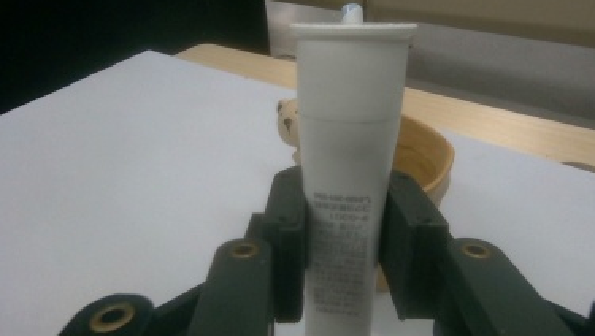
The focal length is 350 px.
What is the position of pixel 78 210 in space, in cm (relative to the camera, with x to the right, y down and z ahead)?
(-16.8, 3.2, 27.0)

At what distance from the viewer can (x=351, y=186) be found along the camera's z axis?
0.260ft

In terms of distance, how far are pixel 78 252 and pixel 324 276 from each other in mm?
218

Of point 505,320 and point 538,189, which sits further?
point 538,189

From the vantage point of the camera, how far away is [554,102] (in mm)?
1515

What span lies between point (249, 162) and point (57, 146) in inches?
7.74

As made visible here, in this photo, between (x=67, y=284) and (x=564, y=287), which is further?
(x=67, y=284)

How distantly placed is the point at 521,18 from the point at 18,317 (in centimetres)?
156.8

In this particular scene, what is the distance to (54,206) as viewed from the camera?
275 mm

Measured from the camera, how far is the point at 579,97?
1.525 m

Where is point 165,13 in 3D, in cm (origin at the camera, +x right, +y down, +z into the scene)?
(-37.2, -43.9, 99.3)

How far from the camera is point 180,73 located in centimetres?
44.4

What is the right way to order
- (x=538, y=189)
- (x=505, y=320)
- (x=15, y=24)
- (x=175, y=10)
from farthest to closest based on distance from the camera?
(x=175, y=10)
(x=15, y=24)
(x=538, y=189)
(x=505, y=320)

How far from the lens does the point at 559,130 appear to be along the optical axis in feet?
1.069

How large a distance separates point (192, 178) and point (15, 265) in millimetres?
128

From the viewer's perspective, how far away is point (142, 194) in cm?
27.8

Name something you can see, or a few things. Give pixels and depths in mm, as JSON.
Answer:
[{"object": "white tube", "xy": [353, 173], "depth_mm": 78}]

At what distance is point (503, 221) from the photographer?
225 millimetres
